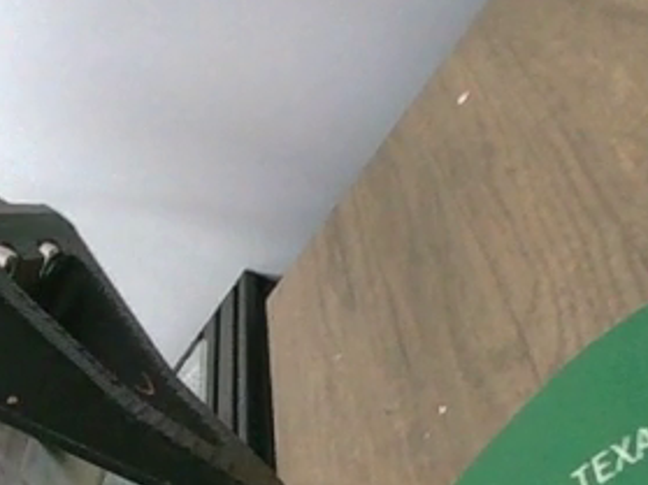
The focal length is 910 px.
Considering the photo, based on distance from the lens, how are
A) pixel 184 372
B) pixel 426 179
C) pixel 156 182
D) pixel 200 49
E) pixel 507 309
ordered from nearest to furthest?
pixel 507 309
pixel 426 179
pixel 200 49
pixel 156 182
pixel 184 372

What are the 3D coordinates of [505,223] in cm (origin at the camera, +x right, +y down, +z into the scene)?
(8.1, -0.7, 41.8)

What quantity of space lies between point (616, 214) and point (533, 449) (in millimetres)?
95

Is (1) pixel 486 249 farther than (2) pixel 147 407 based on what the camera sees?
Yes

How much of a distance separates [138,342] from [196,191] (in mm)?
511

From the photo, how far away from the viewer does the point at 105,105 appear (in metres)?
0.63

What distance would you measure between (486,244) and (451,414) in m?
0.08

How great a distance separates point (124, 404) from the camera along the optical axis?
0.14 meters

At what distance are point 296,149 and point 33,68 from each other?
18.9cm

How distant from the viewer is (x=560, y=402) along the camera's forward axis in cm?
32.8

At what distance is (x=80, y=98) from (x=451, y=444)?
0.38m

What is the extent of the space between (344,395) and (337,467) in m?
0.04

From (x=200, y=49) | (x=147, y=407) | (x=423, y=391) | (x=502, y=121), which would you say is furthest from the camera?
(x=200, y=49)

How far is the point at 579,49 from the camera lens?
430 mm

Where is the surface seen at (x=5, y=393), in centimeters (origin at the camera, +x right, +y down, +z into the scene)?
(-4.8, 2.3, 13.1)

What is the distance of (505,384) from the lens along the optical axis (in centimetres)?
36.5

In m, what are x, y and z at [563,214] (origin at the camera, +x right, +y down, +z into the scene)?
(0.097, -0.010, 0.383)

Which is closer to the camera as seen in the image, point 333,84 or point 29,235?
point 29,235

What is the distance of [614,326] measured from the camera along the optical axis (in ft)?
1.06

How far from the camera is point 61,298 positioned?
0.17 m

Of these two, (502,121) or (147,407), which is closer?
(147,407)

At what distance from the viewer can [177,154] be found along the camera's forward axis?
655mm

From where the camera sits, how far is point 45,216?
176 millimetres
